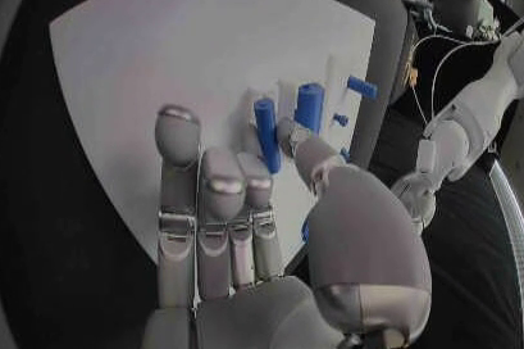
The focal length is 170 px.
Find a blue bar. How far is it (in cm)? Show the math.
Position in the image: (310, 96)
Edge pixels: (297, 106), (322, 108)
Apparent span = sqrt((322 - 297)^2 + (108 - 106)^2) = 25 px
Physical span ≈ 2.2 cm
Distance from the camera = focal length * physical span / apparent span = 170 * 2.2 / 25 = 15.0 cm
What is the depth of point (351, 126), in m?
0.34
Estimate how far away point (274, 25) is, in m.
0.12
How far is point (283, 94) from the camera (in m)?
0.15
